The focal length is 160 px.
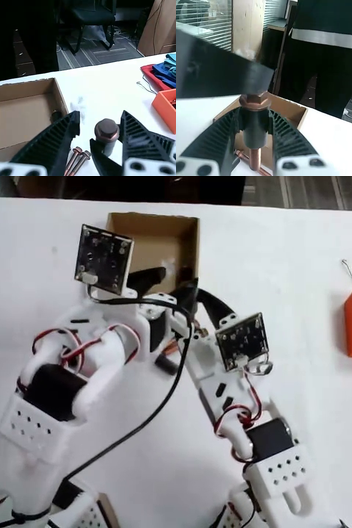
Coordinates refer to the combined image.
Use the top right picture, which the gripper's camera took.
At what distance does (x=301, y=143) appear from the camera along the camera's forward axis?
0.305 feet

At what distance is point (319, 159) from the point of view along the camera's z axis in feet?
0.259

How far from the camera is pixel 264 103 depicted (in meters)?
0.120

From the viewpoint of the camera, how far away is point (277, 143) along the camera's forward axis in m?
0.093

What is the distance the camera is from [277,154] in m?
0.085

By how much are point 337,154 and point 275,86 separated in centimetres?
99.3

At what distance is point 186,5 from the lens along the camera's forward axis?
81.5 centimetres

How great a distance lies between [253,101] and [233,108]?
26.5 centimetres

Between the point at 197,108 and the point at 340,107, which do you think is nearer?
the point at 197,108

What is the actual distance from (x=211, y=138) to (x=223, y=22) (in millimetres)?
1068

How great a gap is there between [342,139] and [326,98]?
0.553 metres

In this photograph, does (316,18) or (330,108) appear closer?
(316,18)

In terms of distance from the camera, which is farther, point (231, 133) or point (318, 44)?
point (318, 44)

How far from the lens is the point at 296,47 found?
88.4 cm

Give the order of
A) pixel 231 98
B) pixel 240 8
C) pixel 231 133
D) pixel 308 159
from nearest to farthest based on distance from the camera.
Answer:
1. pixel 308 159
2. pixel 231 133
3. pixel 231 98
4. pixel 240 8

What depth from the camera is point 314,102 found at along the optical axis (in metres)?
1.234

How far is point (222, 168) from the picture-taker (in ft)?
0.256

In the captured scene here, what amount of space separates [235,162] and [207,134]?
0.723ft

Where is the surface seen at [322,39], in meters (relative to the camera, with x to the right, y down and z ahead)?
(0.260, -0.213, 0.738)

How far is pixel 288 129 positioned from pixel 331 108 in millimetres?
895

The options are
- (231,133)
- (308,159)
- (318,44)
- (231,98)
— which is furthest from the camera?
(318,44)

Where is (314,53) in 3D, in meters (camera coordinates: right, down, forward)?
(0.253, -0.171, 0.831)

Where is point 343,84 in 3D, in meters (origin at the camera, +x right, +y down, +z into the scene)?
(0.395, -0.017, 0.830)
